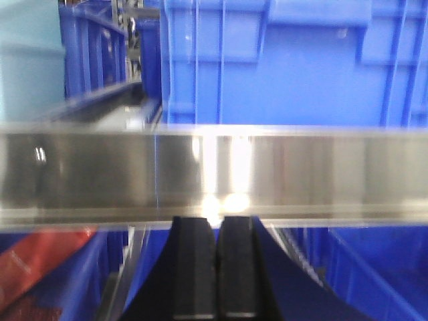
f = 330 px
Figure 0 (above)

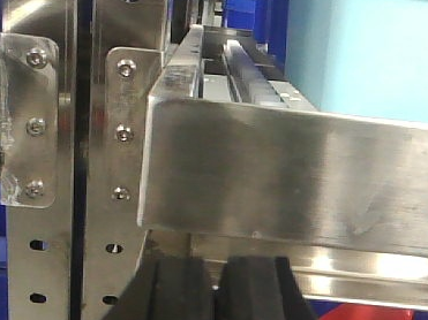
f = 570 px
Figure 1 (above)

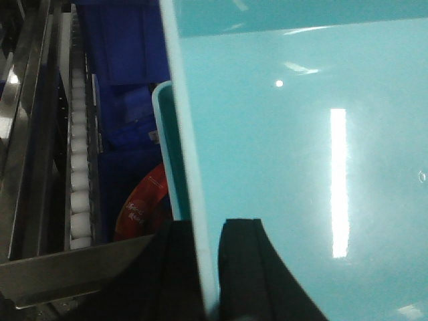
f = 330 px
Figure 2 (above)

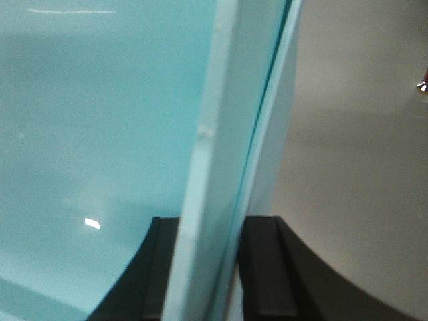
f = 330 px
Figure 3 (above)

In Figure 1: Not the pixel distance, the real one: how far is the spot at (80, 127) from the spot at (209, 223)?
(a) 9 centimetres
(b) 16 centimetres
b
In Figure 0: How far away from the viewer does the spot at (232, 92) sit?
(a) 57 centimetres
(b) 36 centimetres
b
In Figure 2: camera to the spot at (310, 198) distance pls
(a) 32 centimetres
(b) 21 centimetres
b
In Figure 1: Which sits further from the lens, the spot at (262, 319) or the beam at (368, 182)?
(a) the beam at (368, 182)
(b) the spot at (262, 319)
a
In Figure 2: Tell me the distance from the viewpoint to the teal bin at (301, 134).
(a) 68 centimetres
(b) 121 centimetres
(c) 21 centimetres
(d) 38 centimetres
c
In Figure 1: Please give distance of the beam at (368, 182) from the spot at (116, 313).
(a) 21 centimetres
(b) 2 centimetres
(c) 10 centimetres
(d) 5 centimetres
a
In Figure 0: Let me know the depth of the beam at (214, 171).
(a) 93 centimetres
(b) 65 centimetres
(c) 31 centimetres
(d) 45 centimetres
c
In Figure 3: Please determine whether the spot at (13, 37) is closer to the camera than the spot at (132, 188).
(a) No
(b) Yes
a
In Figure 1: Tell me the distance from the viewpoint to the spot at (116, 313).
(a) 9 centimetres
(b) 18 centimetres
a
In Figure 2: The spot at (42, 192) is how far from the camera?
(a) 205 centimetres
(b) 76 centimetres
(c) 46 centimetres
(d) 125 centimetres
c
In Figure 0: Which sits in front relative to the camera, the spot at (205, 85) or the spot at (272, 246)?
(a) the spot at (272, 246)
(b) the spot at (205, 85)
a
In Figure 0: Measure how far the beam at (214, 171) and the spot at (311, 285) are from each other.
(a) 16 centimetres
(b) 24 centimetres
b
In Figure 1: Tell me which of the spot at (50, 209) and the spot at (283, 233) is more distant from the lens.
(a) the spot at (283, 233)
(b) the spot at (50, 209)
b
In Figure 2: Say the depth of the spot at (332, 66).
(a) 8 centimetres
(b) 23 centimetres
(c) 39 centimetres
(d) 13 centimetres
b
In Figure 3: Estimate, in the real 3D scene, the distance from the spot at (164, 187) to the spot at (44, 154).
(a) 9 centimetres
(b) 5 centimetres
a
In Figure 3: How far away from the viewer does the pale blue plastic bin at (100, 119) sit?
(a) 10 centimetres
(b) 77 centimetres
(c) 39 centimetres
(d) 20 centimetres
d
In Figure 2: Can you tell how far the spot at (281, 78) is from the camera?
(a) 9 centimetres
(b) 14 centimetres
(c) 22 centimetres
c
